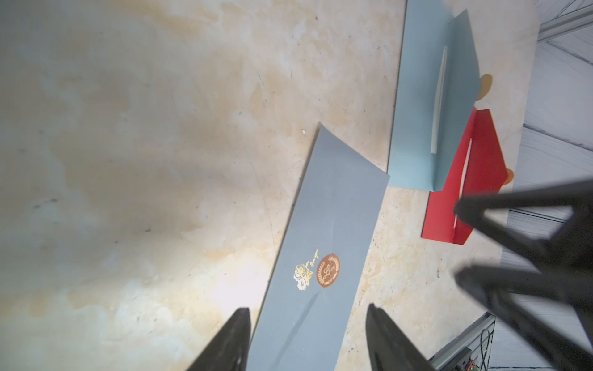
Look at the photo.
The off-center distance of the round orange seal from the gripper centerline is 2.3 centimeters right.
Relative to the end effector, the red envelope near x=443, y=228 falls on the right.
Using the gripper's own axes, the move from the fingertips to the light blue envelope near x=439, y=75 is 17.8 centimeters right, 9.9 centimeters up and 24.7 centimeters forward.
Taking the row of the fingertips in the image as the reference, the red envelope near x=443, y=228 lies above it.
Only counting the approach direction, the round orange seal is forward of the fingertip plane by 8.5 centimeters.
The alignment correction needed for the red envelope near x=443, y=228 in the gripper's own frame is 22.3 centimeters right and 10.3 centimeters down.
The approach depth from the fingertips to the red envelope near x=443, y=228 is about 21.1 centimeters.
